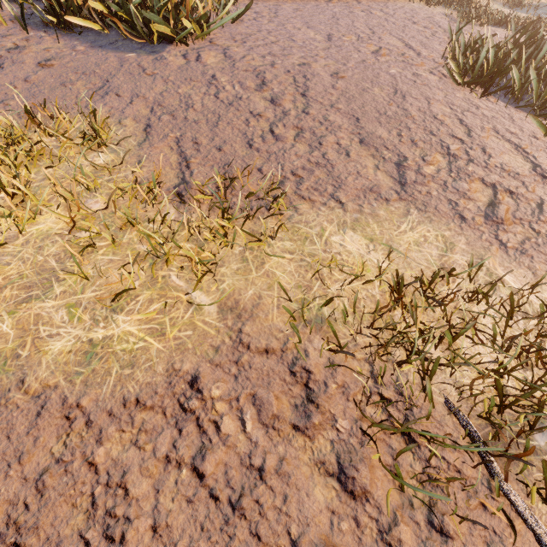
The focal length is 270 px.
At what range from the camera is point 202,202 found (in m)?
3.38

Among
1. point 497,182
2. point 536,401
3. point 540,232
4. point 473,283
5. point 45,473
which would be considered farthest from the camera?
point 497,182

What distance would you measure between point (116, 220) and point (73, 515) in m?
2.40

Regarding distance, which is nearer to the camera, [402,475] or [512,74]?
[402,475]

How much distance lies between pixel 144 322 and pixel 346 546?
2047 mm

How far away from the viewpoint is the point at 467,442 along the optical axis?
1.95 m

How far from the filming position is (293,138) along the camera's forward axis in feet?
13.7

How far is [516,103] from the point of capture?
17.0 ft

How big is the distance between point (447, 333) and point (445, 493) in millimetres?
1102

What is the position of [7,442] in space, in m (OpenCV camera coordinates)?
(-1.63, 1.04, 1.68)

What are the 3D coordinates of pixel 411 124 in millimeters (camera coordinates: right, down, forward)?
(2243, -2424, 4445)

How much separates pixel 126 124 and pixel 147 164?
97 centimetres

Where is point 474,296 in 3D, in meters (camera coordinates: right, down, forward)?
(2.08, 0.23, 2.82)

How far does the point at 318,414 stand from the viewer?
6.59ft

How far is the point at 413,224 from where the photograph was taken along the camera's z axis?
3.38 m

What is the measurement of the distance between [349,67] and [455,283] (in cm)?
494

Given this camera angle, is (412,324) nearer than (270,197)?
Yes

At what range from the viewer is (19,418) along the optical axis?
1.77 meters

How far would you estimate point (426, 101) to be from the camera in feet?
15.9

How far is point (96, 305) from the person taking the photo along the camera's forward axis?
239cm

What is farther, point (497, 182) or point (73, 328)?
point (497, 182)

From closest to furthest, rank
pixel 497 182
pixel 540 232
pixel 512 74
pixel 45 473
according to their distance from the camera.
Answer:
pixel 45 473, pixel 540 232, pixel 497 182, pixel 512 74

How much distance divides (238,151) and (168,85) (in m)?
1.96
